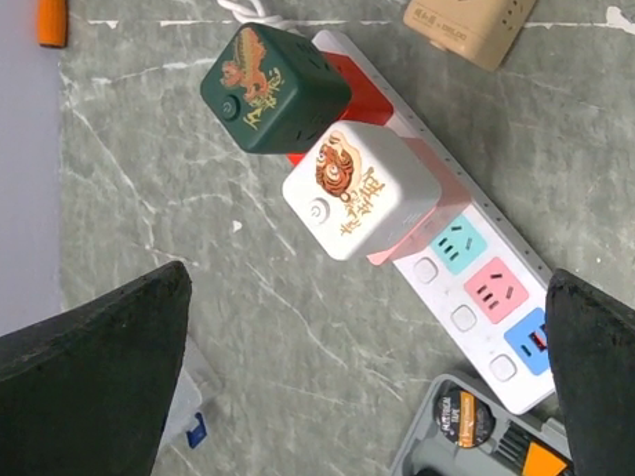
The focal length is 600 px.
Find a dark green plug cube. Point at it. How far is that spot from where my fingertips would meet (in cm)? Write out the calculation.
Where the fingertips would meet: at (367, 279), depth ≈ 14.9 cm
Dark green plug cube: at (278, 94), depth ≈ 32.0 cm
Ahead = object depth - fingertip depth = 32.0 - 14.9 = 17.1 cm
Right of the fingertips ≈ -5.5 cm
Down from the fingertips ≈ -7.9 cm
Distance = √(ahead² + right² + down²) = √(17.1² + (-5.5)² + (-7.9)²) = 19.6 cm
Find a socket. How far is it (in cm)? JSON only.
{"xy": [468, 11], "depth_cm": 35.3}
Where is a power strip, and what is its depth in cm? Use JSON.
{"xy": [481, 275], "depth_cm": 39.8}
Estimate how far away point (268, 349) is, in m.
0.540
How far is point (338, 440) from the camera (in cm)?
51.1
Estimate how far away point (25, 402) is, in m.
0.082
